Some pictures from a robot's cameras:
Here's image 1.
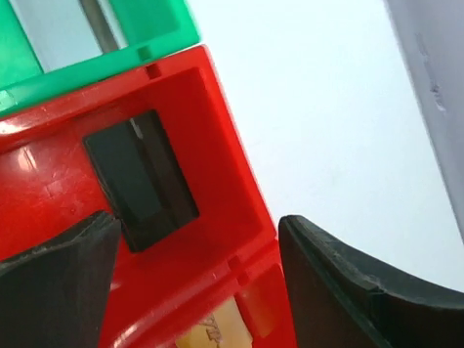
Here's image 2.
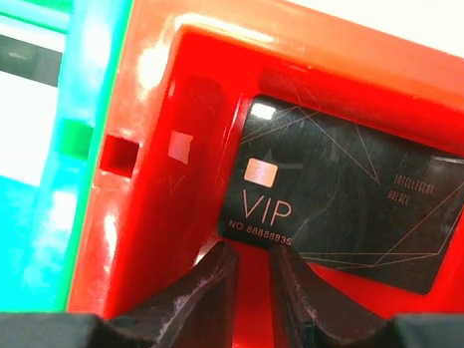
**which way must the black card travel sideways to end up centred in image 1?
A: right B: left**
A: right

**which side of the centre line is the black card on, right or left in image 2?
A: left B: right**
B: right

